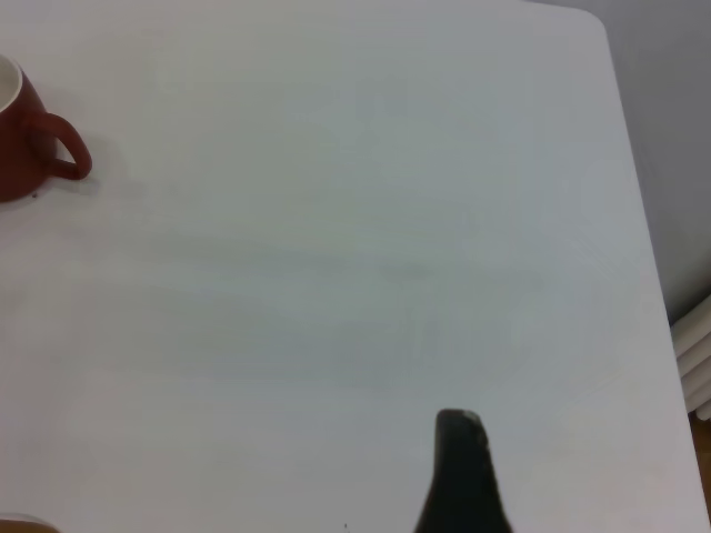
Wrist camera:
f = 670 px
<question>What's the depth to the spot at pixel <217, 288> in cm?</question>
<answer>51.7</answer>
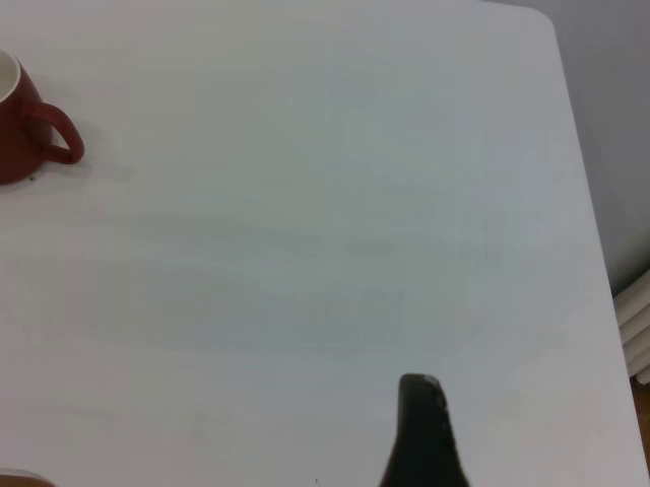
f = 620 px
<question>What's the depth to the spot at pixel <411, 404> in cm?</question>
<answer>11.2</answer>
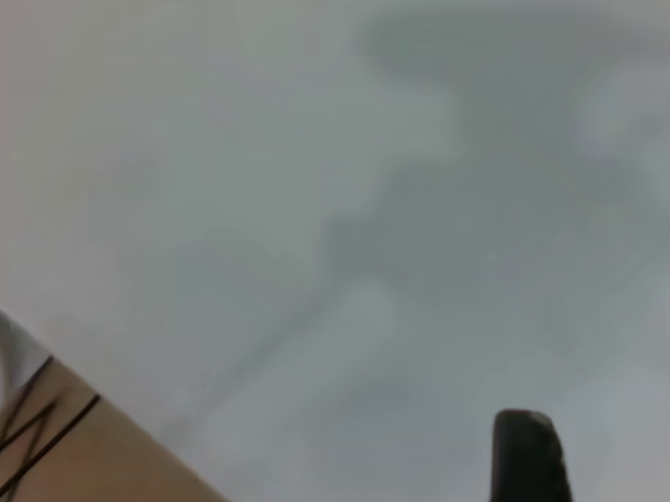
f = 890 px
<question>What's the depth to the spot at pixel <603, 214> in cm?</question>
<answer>36.4</answer>
